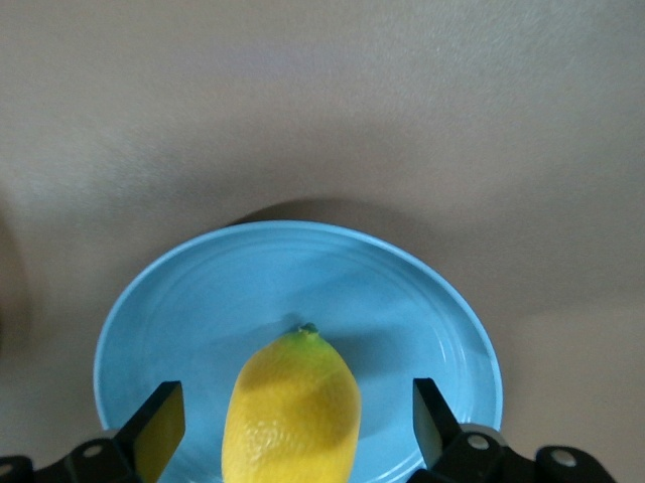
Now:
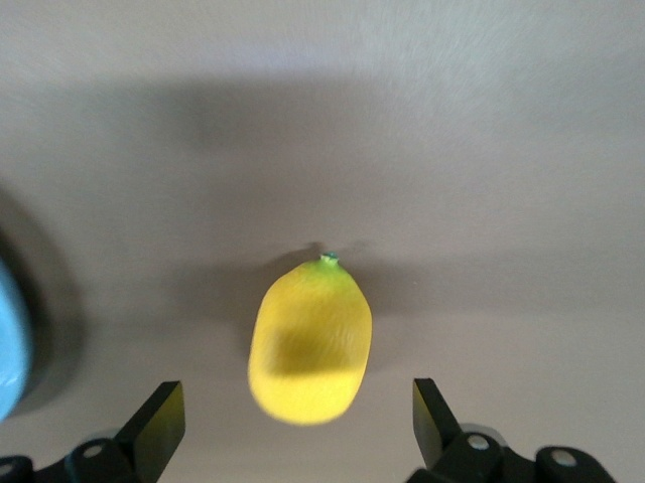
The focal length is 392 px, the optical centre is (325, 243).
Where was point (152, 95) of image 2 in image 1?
[619, 70]
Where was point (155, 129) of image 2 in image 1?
[619, 111]
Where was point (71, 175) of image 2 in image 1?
[509, 197]
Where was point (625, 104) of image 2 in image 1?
out of view
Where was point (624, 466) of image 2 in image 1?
out of view
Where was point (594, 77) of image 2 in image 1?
out of view
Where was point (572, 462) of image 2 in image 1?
on the gripper
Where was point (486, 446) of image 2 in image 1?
on the gripper
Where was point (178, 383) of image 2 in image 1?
on the gripper
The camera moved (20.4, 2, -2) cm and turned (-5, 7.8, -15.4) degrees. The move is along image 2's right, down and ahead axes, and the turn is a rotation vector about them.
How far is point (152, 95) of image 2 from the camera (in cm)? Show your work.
Match in image 1: (619, 70)
Lens distortion: small
With the camera's turn undone = (619, 70) rotated by (5, -7.8, 15.4) degrees = (587, 120)
Disparity in x = 587 − 152 = 435 px
Pixels from centre = 587 − 325 = 262 px
Depth = (focal length × move right − pixels from centre × move ahead) ÷ disparity = (392 × 20.4 − 262 × (-2)) ÷ 435 = (7996.8 − (-524)) ÷ 435 = 8520.8 ÷ 435 = 19.6 cm
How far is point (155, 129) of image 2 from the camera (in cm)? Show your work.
Match in image 1: (619, 111)
Lens distortion: small
With the camera's turn undone = (619, 111) rotated by (5, -7.8, 15.4) degrees = (575, 158)
Disparity in x = 575 − 155 = 420 px
Pixels from centre = 575 − 325 = 250 px
Depth = (focal length × move right − pixels from centre × move ahead) ÷ disparity = (392 × 20.4 − 250 × (-2)) ÷ 420 = (7996.8 − (-500)) ÷ 420 = 8496.8 ÷ 420 = 20.2 cm
